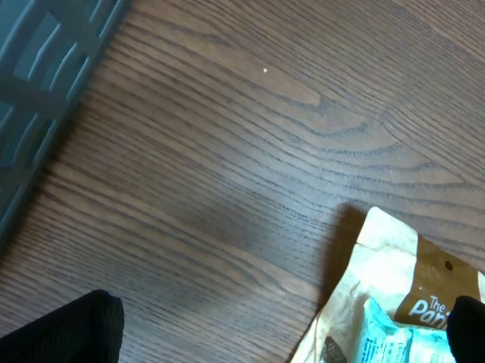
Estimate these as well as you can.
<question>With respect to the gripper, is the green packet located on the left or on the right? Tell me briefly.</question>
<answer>From what I can see, right.</answer>
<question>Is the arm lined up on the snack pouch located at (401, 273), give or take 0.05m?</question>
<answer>No.</answer>
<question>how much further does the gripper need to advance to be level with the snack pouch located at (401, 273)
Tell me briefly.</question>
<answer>0.102m ahead.</answer>
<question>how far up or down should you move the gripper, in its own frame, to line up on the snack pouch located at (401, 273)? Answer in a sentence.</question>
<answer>Move the gripper 0.071m down.</answer>
